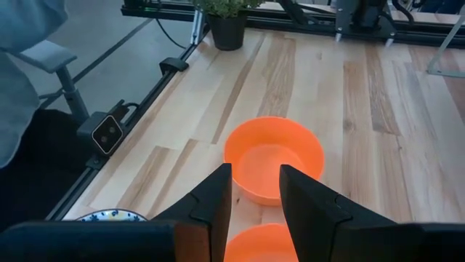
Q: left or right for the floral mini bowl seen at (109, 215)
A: Left
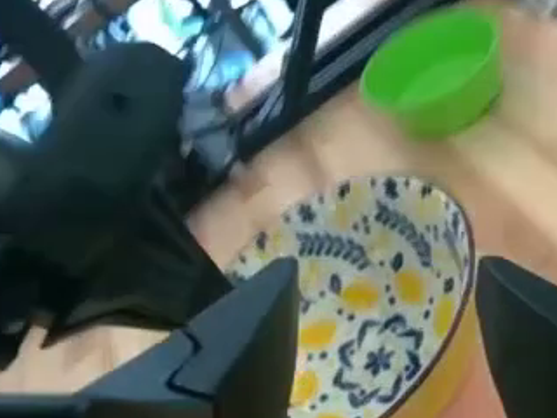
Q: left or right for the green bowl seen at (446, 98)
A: Right
